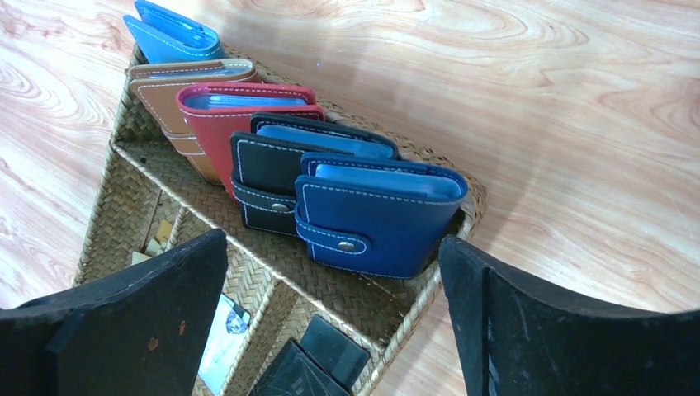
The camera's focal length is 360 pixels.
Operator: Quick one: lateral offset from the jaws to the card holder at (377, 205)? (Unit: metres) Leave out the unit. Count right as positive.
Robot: +0.020
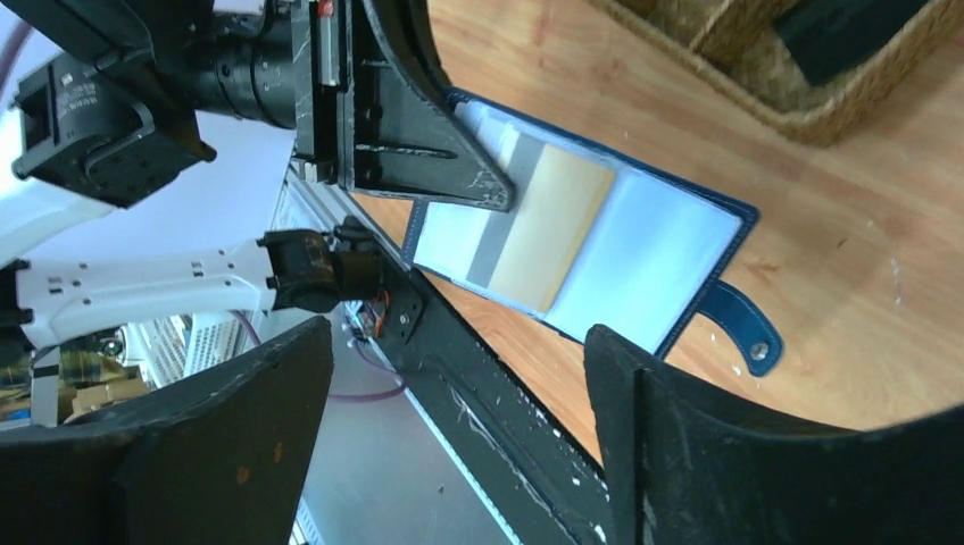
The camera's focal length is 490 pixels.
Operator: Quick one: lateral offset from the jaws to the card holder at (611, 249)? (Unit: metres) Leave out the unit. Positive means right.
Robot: +0.070
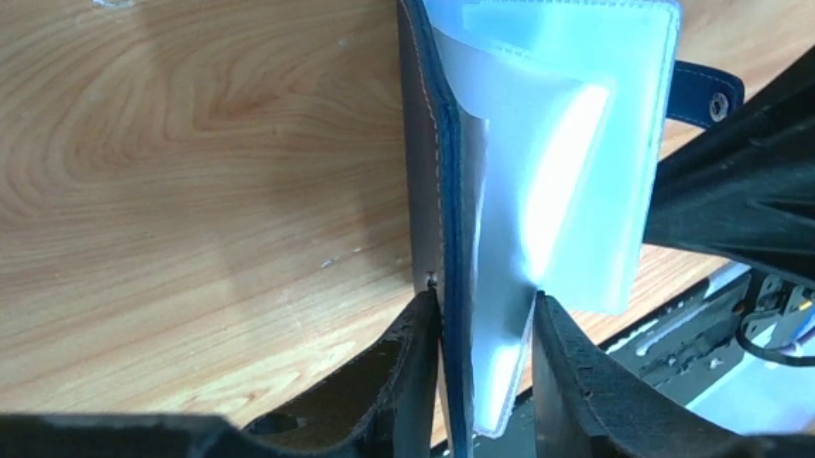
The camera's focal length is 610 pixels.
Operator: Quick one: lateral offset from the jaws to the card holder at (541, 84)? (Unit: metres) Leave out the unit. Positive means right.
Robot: +0.011
